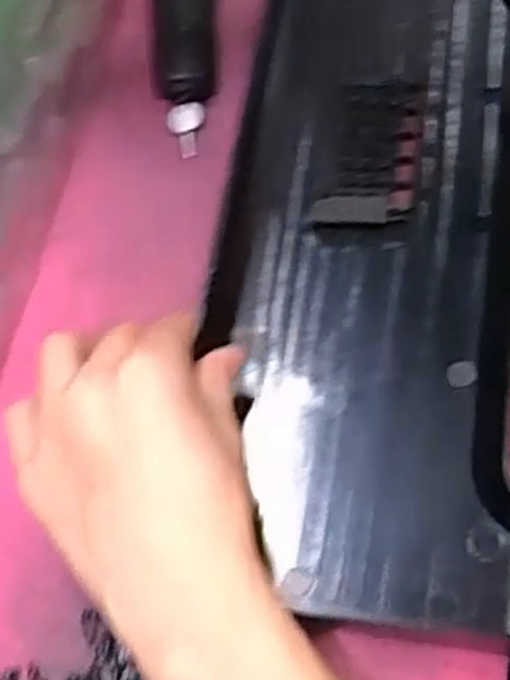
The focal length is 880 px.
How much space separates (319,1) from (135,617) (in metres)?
0.356

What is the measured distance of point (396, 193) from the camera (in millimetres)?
438

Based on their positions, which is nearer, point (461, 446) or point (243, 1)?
point (461, 446)

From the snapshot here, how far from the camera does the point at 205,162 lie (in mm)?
462

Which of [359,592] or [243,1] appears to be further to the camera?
[243,1]

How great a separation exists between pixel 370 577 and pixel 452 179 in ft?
0.652

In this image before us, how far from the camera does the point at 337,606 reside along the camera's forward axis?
0.352m

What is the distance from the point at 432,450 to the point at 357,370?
0.172 feet

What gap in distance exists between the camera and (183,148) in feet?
1.534

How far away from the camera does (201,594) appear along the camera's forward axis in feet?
0.926

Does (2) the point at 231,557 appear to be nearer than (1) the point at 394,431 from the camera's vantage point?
Yes

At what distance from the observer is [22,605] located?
1.211 feet

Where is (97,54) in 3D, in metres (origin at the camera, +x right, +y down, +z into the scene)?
(-0.083, -0.150, 0.486)

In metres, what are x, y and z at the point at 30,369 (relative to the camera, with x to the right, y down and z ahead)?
(-0.109, 0.015, 0.432)

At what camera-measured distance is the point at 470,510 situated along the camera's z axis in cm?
36.9

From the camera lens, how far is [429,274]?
42.2 cm

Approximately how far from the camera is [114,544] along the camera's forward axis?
0.948ft

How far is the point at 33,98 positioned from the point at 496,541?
0.299 meters

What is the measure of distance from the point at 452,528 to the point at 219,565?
12.6 centimetres

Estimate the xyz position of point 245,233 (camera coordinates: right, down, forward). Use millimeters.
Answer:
(-4, -51, 439)

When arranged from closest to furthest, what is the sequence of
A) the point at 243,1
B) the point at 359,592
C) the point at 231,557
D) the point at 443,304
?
the point at 231,557
the point at 359,592
the point at 443,304
the point at 243,1

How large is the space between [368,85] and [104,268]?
166 mm

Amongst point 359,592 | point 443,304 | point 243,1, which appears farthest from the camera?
point 243,1
